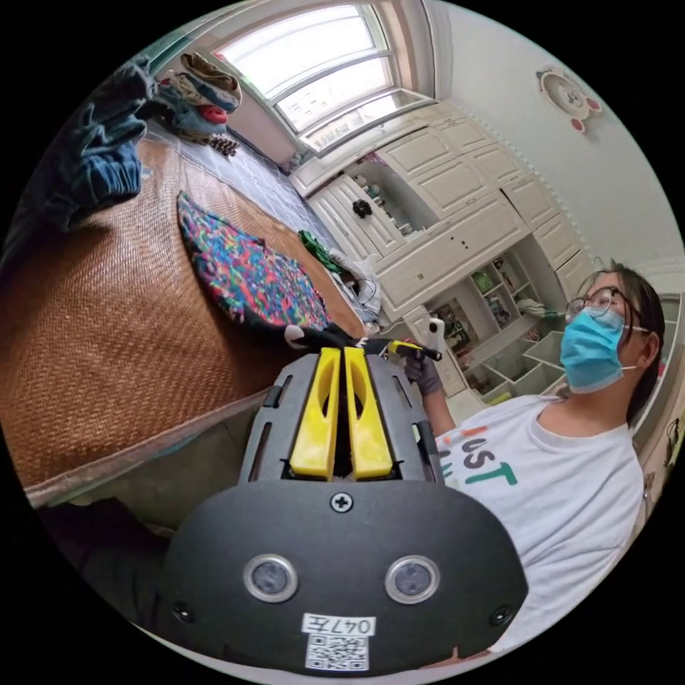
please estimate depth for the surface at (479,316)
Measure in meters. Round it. 2.88
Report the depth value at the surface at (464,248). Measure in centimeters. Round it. 206
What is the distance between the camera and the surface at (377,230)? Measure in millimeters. 2325
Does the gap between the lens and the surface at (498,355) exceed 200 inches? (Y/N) N
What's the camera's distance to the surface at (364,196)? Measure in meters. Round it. 2.28
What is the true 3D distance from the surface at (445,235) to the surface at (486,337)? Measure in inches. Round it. 72
